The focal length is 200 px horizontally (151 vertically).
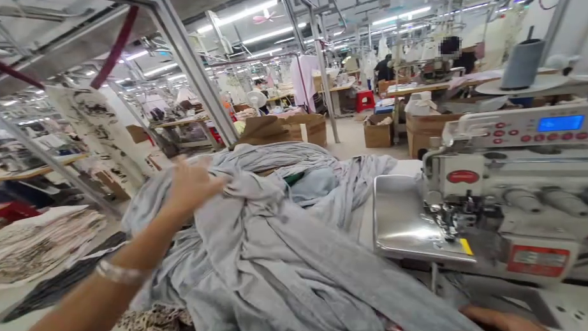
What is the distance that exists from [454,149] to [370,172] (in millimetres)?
350

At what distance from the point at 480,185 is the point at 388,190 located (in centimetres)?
19.6

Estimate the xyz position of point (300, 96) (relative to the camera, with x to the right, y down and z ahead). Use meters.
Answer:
(0.113, -1.537, 3.252)

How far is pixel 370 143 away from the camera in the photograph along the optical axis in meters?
2.260

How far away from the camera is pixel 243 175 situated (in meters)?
0.506

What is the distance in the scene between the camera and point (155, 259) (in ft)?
0.896

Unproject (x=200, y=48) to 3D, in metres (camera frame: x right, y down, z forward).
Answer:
(-1.200, -1.999, 2.418)

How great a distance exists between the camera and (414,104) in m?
1.540

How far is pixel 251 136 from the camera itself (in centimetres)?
77.6

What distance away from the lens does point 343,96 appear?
3629 mm

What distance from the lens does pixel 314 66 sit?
9.182 ft

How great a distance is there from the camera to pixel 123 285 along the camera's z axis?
245mm

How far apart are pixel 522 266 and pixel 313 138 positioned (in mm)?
2019

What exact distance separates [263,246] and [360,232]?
0.686 ft

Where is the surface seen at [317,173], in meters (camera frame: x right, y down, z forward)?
(0.072, 0.030, 0.614)

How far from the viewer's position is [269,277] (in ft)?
1.202

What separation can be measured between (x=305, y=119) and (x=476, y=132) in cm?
193.5

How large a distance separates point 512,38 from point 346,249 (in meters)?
4.835
